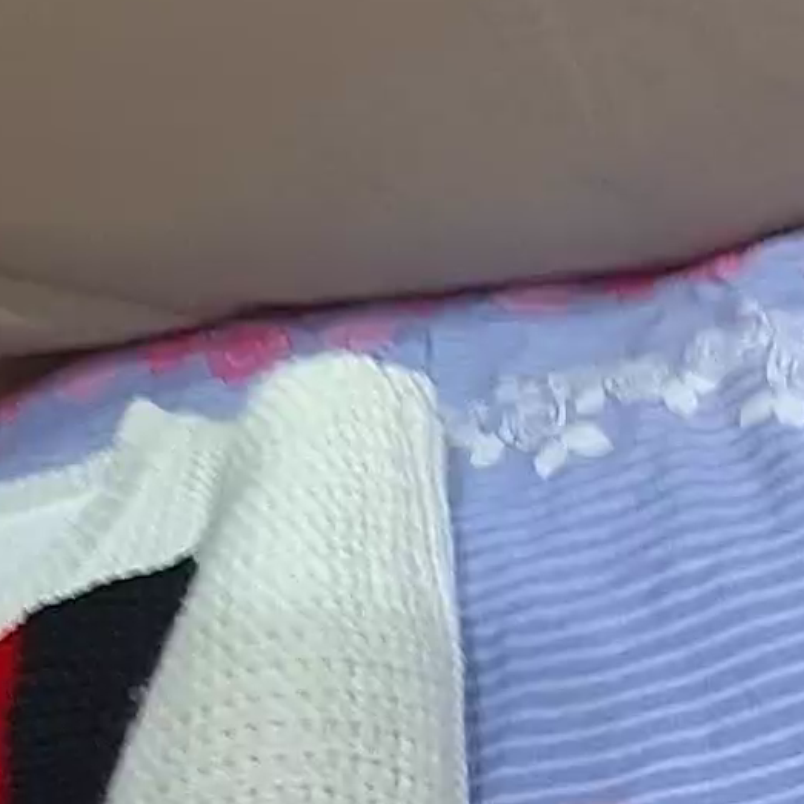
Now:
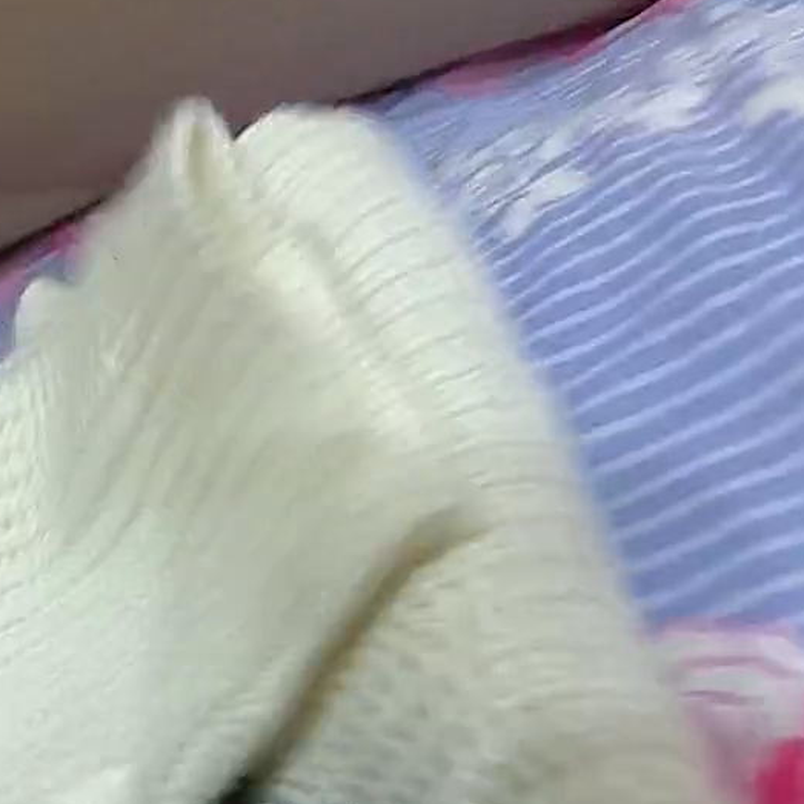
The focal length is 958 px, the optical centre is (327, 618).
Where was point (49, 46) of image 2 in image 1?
[188, 192]
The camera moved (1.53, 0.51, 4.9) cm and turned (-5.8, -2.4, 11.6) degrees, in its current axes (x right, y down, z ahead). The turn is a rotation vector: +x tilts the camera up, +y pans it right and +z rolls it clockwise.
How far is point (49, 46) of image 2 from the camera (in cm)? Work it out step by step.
Match in image 1: (188, 192)
Lens distortion: too large to triangulate
Depth by eye ≈ 23.4 cm
